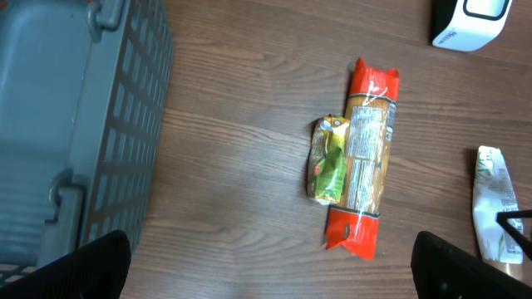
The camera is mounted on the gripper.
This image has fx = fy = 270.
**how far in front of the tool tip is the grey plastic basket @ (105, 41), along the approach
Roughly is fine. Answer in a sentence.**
Depth-wise, along the approach, the grey plastic basket @ (105, 41) lies in front of the fingers by 13 cm.

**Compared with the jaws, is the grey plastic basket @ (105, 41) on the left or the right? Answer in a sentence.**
To center on the grey plastic basket @ (105, 41), the arm must translate left.

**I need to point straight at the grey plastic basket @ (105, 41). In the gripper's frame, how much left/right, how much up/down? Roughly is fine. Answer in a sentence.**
Aligning the claw with the grey plastic basket @ (105, 41) in the gripper frame takes 11 cm to the left and 6 cm up.

